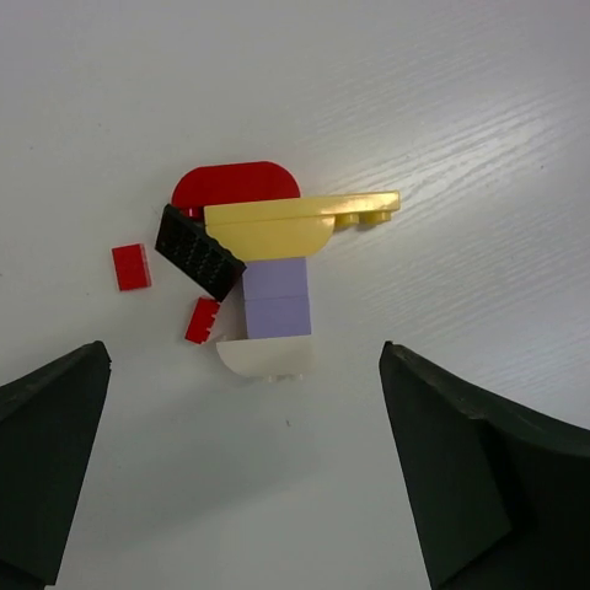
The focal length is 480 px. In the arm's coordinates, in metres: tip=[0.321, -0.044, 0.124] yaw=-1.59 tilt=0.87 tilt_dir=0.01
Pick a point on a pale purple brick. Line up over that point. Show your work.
Pale purple brick: at (279, 304)
Going straight down, the gripper lands at: (256, 332)
Offset right in the image: about 0.012 m
Offset up in the image: about 0.014 m
Image right, in the arm's axes = (cos(yaw), sin(yaw)) = (cos(-1.59), sin(-1.59)) = (-0.019, -1.000)
Image up, in the arm's axes = (-sin(yaw), cos(yaw)) = (1.000, -0.019)
Move = offset right * image right + offset up * image up = 0.012 * (-0.019, -1.000) + 0.014 * (1.000, -0.019) = (0.014, -0.012) m
Target = tip + move = (0.321, -0.044) + (0.014, -0.012) = (0.335, -0.056) m
Length of the move = sqrt(0.014^2 + (-0.012)^2) = 0.018 m
Lined up already (within 0.02 m)? 0.018 < 0.02, so yes
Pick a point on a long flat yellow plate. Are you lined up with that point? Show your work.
Long flat yellow plate: at (296, 221)
Going straight down, the gripper lands at: (256, 332)
Offset right in the image: about 0.020 m
Offset up in the image: about 0.054 m
Image right, in the arm's axes = (cos(yaw), sin(yaw)) = (cos(-1.59), sin(-1.59)) = (-0.019, -1.000)
Image up, in the arm's axes = (-sin(yaw), cos(yaw)) = (1.000, -0.019)
Move = offset right * image right + offset up * image up = 0.020 * (-0.019, -1.000) + 0.054 * (1.000, -0.019) = (0.054, -0.021) m
Target = tip + move = (0.321, -0.044) + (0.054, -0.021) = (0.375, -0.065) m
Length of the move = sqrt(0.054^2 + (-0.021)^2) = 0.058 m
Lined up (within 0.02 m)? 0.058 >= 0.02, so no
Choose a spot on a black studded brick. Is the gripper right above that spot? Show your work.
Black studded brick: at (198, 252)
Going straight down, the gripper lands at: (256, 332)
Offset right in the image: about -0.029 m
Offset up in the image: about 0.040 m
Image right, in the arm's axes = (cos(yaw), sin(yaw)) = (cos(-1.59), sin(-1.59)) = (-0.019, -1.000)
Image up, in the arm's axes = (-sin(yaw), cos(yaw)) = (1.000, -0.019)
Move = offset right * image right + offset up * image up = -0.029 * (-0.019, -1.000) + 0.040 * (1.000, -0.019) = (0.041, 0.028) m
Target = tip + move = (0.321, -0.044) + (0.041, 0.028) = (0.362, -0.016) m
Length of the move = sqrt(0.041^2 + 0.028^2) = 0.050 m
Lined up (within 0.02 m)? 0.050 >= 0.02, so no
